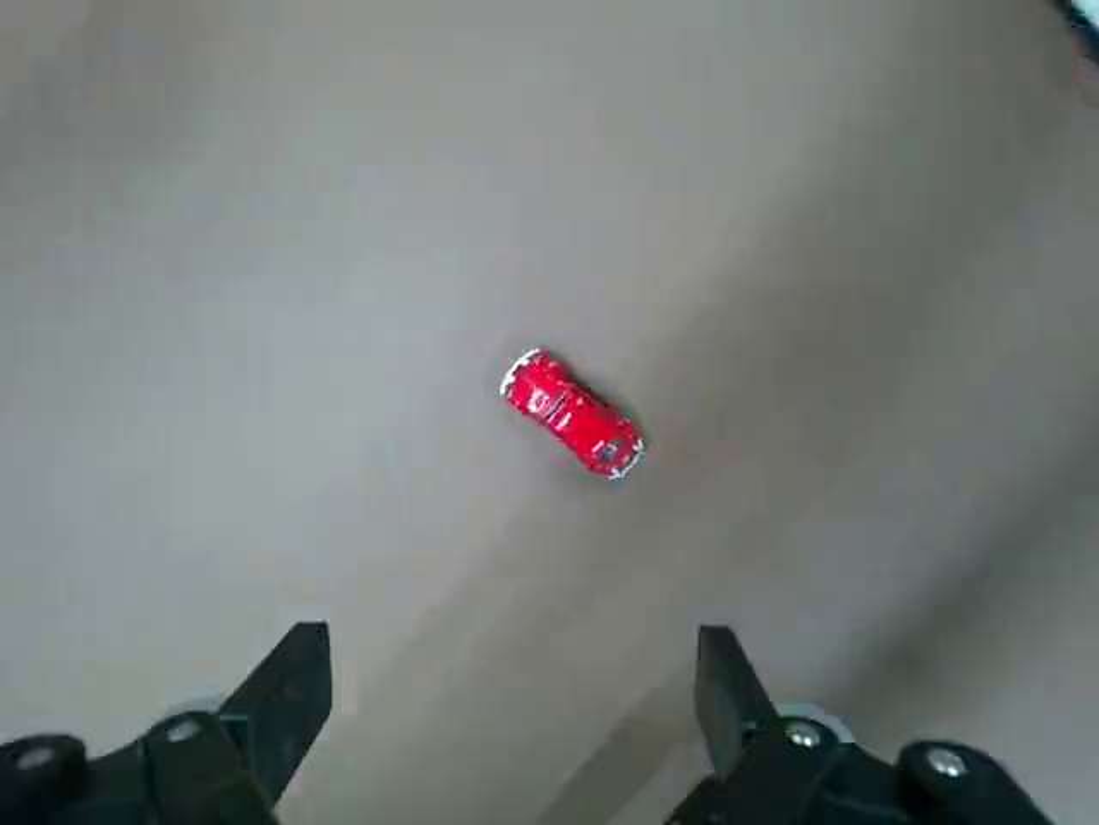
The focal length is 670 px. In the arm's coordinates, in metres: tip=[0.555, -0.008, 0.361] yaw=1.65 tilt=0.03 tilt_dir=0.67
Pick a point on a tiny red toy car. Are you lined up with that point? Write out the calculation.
Tiny red toy car: pixel (540, 385)
Going straight down, the gripper lands at: (542, 423)
Offset right in the picture ≈ -0.001 m
Offset up in the picture ≈ 0.028 m
Picture right, in the arm's axes = (cos(yaw), sin(yaw)) = (cos(1.65), sin(1.65)) = (-0.079, 0.997)
Picture up, in the arm's axes = (-sin(yaw), cos(yaw)) = (-0.997, -0.079)
Move = offset right × picture right + offset up × picture up = -0.001 × (-0.079, 0.997) + 0.028 × (-0.997, -0.079) = (-0.028, -0.003) m
New position = tip + move = (0.555, -0.008) + (-0.028, -0.003) = (0.527, -0.011) m
Length of the move = √((-0.028)² + (-0.003)²) = 0.028 m
Lined up (within 0.02 m)? 0.028 ≥ 0.02, so no
